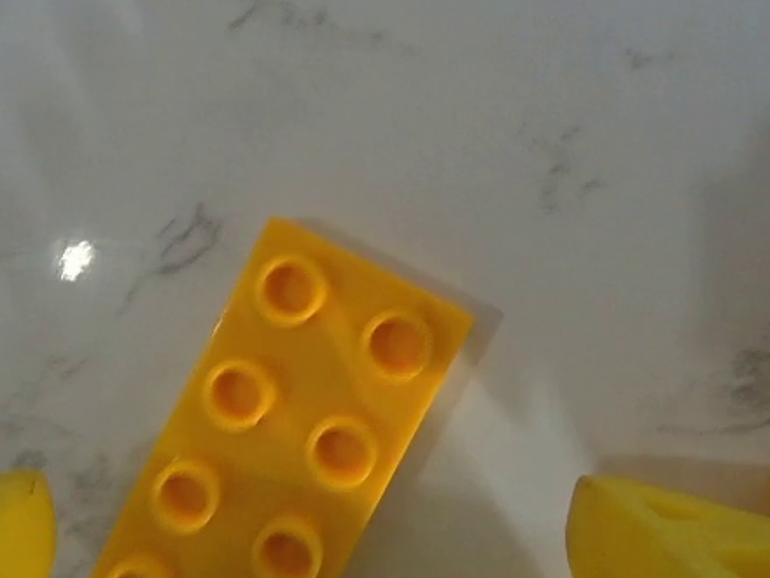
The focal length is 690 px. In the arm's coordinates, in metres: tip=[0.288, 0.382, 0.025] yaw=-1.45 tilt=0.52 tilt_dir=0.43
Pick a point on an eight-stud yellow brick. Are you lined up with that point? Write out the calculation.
Eight-stud yellow brick: at (280, 468)
Going straight down, the gripper lands at: (312, 511)
Offset right in the image ~ -0.003 m
Offset up in the image ~ 0.005 m
Image right, in the arm's axes = (cos(yaw), sin(yaw)) = (cos(-1.45), sin(-1.45)) = (0.121, -0.993)
Image up, in the arm's axes = (-sin(yaw), cos(yaw)) = (0.993, 0.121)
Move = offset right * image right + offset up * image up = -0.003 * (0.121, -0.993) + 0.005 * (0.993, 0.121) = (0.005, 0.004) m
Goal = tip + move = (0.288, 0.382) + (0.005, 0.004) = (0.293, 0.386) m
Distance to move = sqrt(0.005**2 + 0.004**2) = 0.006 m
Lined up (within 0.02 m)? 0.006 < 0.02, so yes
